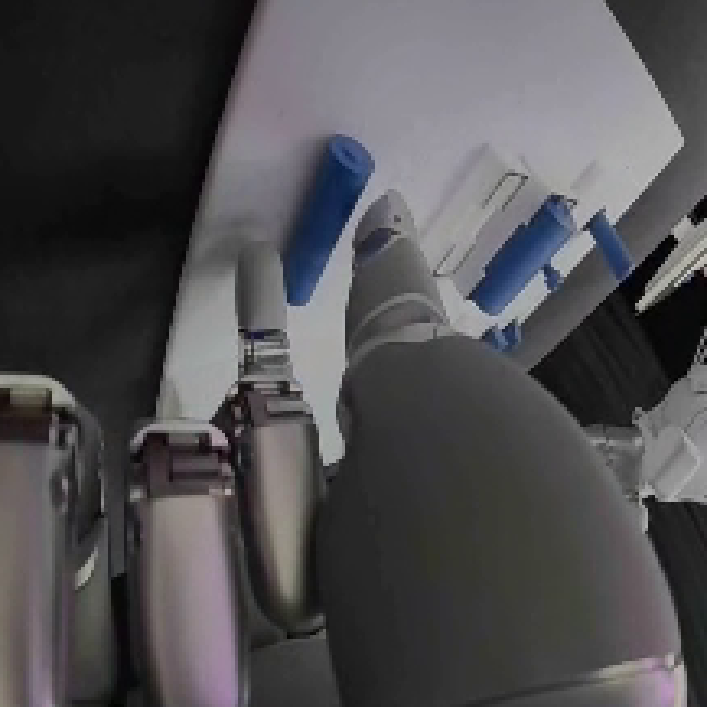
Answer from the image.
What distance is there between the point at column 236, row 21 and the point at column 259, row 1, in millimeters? 7 mm.
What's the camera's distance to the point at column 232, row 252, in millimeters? 136 mm.
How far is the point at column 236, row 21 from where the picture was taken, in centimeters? 8.7 cm.
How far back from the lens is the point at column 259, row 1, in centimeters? 8.4 cm.
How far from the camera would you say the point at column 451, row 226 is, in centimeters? 18.8 cm.
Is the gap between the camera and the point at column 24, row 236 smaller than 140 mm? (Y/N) Y.
